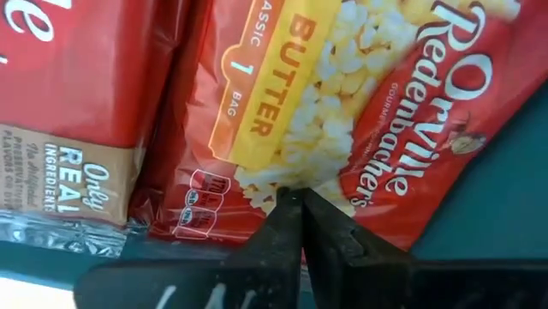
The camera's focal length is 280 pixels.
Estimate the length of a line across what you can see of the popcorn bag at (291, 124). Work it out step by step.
True span: about 11.1 cm
Edge pixels: (160, 124), (503, 124)
Apparent span = 503 - 160 = 343 px
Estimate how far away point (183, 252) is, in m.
0.109
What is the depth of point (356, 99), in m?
0.082
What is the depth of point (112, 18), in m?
0.065
